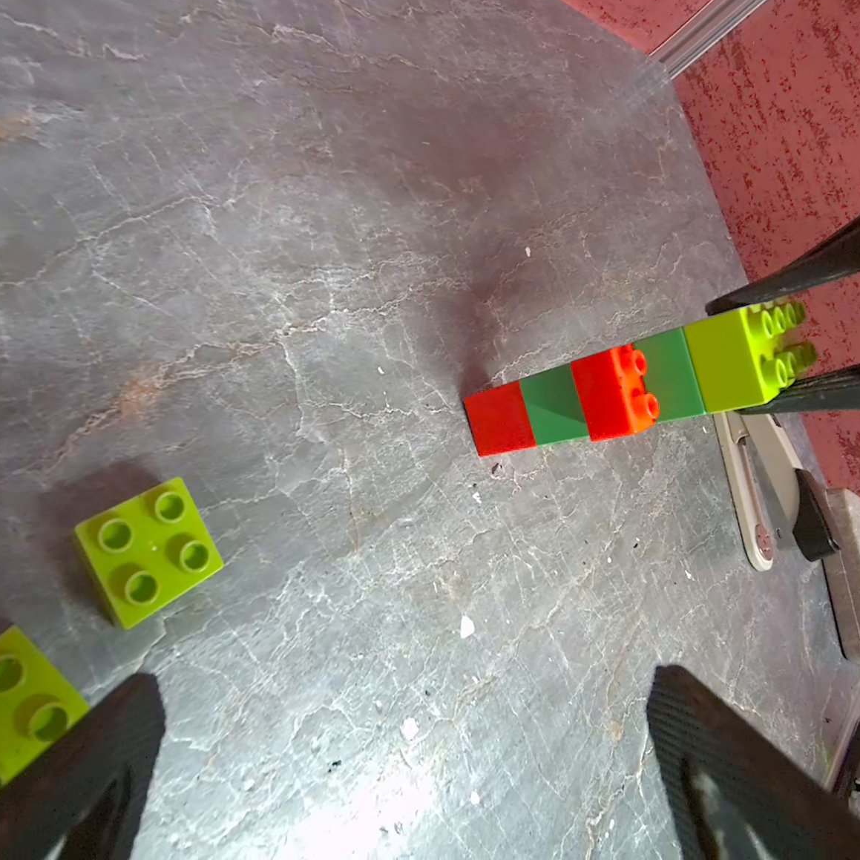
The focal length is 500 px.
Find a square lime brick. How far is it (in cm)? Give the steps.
Pixel: (152, 555)
Edges: (124, 502), (172, 600)
Size in pixels = √((172 − 124)² + (600 − 502)²) = 109 px
Actual size ≈ 3.1 cm
Distance from the camera = focal length × actual size ÷ size in pixels = 500 × 3.1 ÷ 109 = 14.2 cm
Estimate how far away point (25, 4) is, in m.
0.194
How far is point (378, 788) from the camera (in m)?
0.190
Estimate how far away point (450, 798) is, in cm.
20.7
